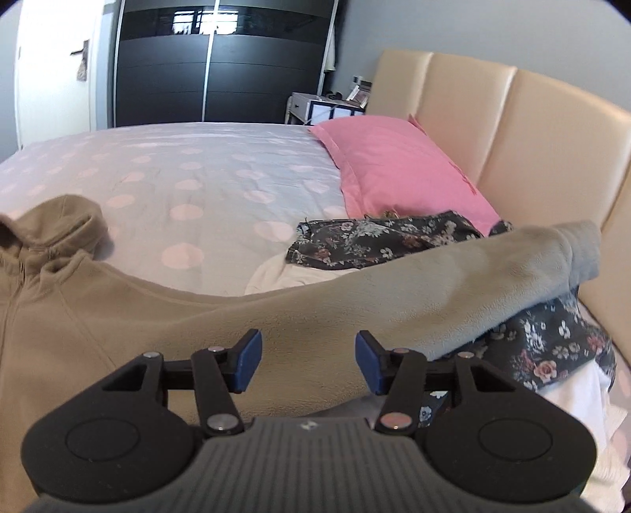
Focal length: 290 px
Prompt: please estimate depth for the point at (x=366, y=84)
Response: 1.61 metres

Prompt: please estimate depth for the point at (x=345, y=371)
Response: 0.24 metres

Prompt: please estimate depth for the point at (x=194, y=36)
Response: 1.55 metres

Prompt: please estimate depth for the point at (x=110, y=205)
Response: 0.53 metres

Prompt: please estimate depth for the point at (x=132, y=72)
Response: 1.56 metres

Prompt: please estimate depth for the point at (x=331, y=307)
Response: 0.27 metres

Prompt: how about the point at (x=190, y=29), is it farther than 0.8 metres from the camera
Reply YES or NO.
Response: YES

